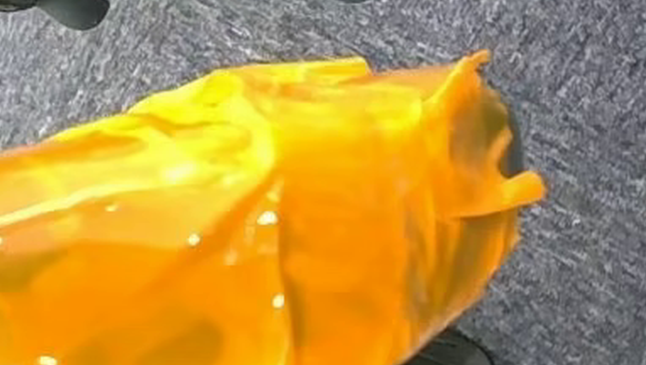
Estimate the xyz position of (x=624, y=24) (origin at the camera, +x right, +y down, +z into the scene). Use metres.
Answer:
(0.210, -0.113, 0.564)

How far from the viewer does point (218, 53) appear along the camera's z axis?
2.231 feet

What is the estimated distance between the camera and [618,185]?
569 millimetres

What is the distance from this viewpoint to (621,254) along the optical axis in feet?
1.870

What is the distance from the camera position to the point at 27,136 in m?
0.769

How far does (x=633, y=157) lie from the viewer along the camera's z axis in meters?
0.565

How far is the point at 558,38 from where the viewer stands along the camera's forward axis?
579mm

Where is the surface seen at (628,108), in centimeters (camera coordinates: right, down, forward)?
(21.2, -5.3, 56.5)

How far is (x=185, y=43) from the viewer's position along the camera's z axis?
0.692 metres

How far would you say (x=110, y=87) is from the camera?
72.7 cm

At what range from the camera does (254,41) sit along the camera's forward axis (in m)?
0.666
